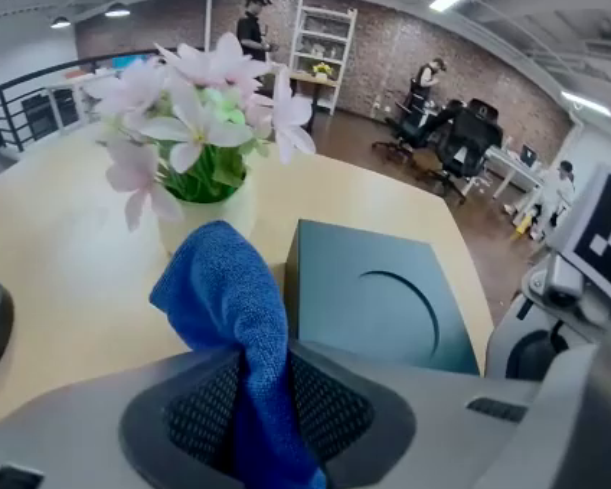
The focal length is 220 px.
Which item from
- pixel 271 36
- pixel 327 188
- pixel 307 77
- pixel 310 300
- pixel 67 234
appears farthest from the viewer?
pixel 271 36

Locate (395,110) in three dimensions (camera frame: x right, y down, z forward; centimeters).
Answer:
(191.8, -265.3, 397.0)

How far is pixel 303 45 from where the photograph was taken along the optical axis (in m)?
3.203

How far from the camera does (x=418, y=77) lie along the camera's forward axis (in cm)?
313.3

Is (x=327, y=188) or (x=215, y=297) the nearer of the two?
(x=215, y=297)

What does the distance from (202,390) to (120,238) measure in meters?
0.245

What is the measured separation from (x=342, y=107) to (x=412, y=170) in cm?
224.4

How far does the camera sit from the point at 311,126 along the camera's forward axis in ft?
9.493

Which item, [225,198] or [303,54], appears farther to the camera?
[303,54]

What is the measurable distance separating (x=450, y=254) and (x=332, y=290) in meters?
0.313

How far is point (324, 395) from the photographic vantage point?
7.9cm

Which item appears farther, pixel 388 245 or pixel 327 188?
pixel 327 188

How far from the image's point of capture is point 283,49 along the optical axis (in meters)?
3.253

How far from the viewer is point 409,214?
0.417 meters

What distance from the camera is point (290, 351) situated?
3.86 inches

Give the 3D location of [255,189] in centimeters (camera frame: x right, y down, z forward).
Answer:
(-8.0, -9.1, 34.3)

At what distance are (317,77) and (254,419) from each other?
2.988m

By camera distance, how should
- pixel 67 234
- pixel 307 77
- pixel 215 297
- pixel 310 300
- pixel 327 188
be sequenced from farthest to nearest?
pixel 307 77 > pixel 327 188 > pixel 67 234 > pixel 310 300 > pixel 215 297

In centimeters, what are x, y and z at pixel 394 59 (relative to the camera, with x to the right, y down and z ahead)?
(182.9, -338.2, 331.9)

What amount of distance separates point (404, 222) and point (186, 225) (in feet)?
1.174

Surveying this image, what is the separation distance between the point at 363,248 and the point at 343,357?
126mm

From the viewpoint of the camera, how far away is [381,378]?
0.072 m

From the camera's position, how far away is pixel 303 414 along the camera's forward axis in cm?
9.2
